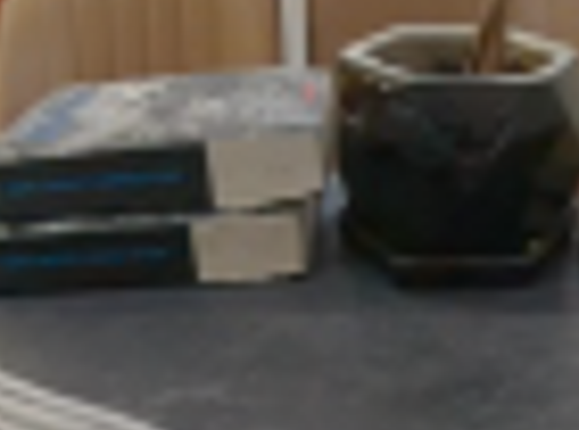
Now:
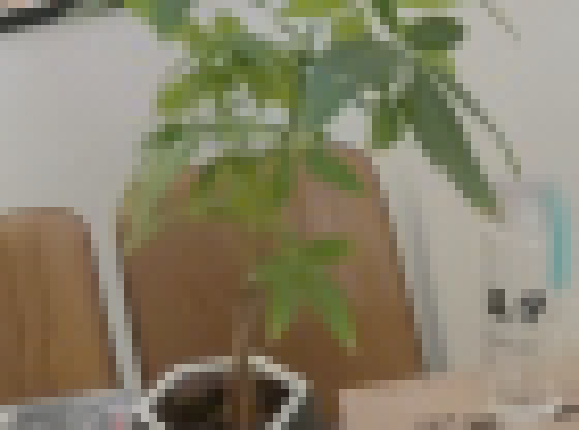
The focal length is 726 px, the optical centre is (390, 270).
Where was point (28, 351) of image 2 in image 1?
hidden
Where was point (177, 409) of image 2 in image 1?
[391, 73]
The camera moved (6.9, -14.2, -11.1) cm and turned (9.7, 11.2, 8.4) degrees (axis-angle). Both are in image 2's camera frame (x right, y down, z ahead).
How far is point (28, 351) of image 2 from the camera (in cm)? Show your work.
Same point in image 1: hidden, so can't triangulate
Depth by eye: about 94.6 cm
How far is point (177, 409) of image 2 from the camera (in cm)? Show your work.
Same point in image 1: (391, 73)
Lens distortion: too large to triangulate
Depth by eye: about 52.7 cm
